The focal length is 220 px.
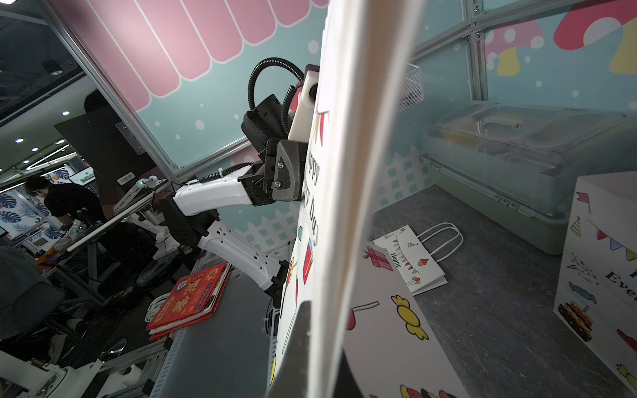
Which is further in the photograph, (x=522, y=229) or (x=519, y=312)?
(x=522, y=229)

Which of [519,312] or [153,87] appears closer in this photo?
[519,312]

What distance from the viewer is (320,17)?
62.1 cm

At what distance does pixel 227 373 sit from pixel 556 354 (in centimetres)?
67.2

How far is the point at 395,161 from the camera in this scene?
0.81 m

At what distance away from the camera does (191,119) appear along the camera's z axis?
27.29 inches

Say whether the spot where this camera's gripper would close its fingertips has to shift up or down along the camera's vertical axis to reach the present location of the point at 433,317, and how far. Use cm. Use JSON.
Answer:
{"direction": "down", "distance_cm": 19.6}

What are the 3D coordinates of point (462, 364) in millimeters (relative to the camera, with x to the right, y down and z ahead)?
(261, 282, 391)

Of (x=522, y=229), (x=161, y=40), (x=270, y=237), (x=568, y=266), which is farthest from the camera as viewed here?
(x=270, y=237)

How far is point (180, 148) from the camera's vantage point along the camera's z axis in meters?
0.72

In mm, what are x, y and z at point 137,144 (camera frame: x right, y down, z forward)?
(-630, -159, 795)

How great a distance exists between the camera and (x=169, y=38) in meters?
0.61

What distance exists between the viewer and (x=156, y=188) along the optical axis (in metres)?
0.84

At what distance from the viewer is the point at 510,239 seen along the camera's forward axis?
0.53 meters

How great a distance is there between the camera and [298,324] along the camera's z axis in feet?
0.26

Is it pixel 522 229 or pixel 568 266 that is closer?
pixel 568 266

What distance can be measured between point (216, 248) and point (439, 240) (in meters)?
0.58

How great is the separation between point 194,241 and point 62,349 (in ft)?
8.56

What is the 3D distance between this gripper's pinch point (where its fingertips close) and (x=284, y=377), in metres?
0.04

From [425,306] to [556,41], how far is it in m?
0.61

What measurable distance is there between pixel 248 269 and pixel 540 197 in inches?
24.42

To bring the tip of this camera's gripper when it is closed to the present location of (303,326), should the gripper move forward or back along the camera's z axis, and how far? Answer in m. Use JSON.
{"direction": "back", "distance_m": 0.018}

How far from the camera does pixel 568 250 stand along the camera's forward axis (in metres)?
0.33

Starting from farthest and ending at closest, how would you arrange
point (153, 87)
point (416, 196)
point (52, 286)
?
point (52, 286) > point (416, 196) > point (153, 87)

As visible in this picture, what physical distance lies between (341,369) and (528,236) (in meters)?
0.64

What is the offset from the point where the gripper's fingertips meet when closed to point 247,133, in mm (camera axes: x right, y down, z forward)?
(-102, -135, 246)

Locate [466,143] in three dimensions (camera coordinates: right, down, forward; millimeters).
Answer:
(392, -117, 570)
